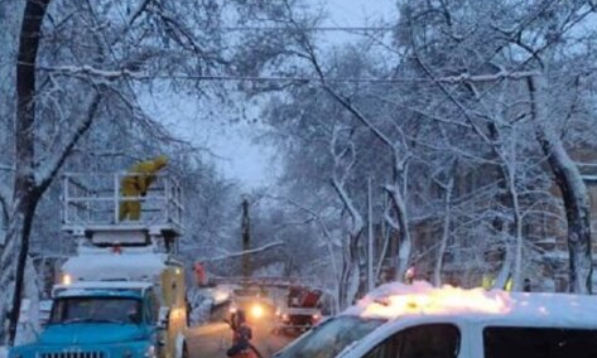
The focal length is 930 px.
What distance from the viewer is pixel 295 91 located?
108 ft

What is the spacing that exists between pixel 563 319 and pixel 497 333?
663mm

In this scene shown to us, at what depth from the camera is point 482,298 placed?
338 inches

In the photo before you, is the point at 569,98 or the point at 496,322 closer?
the point at 496,322

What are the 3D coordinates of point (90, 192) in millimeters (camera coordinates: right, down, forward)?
(-4934, 313, 22283)

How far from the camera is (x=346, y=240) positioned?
40017 mm

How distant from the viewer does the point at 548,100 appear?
17205 millimetres

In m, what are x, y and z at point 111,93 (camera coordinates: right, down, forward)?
(-4.22, -1.93, 21.22)

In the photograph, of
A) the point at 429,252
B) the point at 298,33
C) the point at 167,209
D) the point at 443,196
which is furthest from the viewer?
the point at 429,252

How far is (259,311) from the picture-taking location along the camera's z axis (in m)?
44.6

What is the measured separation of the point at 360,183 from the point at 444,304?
28001 millimetres

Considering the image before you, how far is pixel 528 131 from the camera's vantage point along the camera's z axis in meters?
22.8

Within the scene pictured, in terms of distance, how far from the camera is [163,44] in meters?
21.2

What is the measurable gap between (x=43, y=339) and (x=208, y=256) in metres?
53.8

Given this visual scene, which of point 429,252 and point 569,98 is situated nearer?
point 569,98

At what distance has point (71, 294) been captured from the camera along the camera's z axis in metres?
16.0

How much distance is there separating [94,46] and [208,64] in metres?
2.58

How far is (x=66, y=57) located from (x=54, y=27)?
114cm

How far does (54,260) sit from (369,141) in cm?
2183

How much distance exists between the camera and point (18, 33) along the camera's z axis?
2289cm

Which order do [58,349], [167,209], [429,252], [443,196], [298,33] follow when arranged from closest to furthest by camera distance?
1. [58,349]
2. [167,209]
3. [298,33]
4. [443,196]
5. [429,252]

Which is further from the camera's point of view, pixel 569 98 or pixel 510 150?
pixel 510 150

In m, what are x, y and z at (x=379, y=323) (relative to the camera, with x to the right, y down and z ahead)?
(0.72, 1.30, 8.36)
